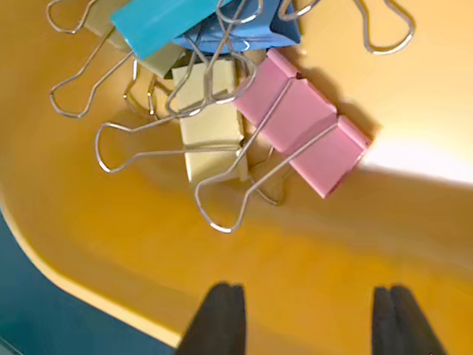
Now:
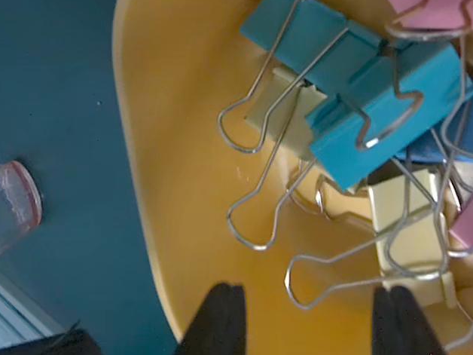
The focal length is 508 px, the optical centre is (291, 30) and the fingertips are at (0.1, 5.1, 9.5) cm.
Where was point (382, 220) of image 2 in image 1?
[184, 100]
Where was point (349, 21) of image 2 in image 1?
out of view
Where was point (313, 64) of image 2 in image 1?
out of view
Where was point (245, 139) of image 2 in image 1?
[67, 23]
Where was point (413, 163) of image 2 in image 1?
[211, 52]
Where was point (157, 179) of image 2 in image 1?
out of view
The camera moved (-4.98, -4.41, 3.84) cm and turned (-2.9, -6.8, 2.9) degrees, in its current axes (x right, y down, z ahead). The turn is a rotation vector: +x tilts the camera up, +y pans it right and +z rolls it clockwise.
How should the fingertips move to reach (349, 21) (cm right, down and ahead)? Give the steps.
Same point in image 1: out of view, so can't triangulate
Estimated depth ≈ 18.5 cm
Right of the camera = (x − centre x) × depth / focal length = (349 − 291) × 18.5 / 508 = 2.1 cm
Down from the camera = (y − centre y) × depth / focal length = (21 − 30) × 18.5 / 508 = -0.3 cm
From the fingertips = (right, down, depth) − fingertips = (2.1, -0.3, 18.5) − (0.1, 5.1, 9.5) = (2.0, -5.4, 9.0) cm
Between the fingers? no
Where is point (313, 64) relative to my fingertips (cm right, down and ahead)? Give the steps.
Same point in image 1: out of view, so can't triangulate
Estimated depth ≈ 18.6 cm
Right of the camera = (x − centre x) × depth / focal length = (313 − 291) × 18.6 / 508 = 0.8 cm
Down from the camera = (y − centre y) × depth / focal length = (64 − 30) × 18.6 / 508 = 1.2 cm
From the fingertips = (right, down, depth) − fingertips = (0.8, 1.2, 18.6) − (0.1, 5.1, 9.5) = (0.7, -3.9, 9.1) cm
Between the fingers? no
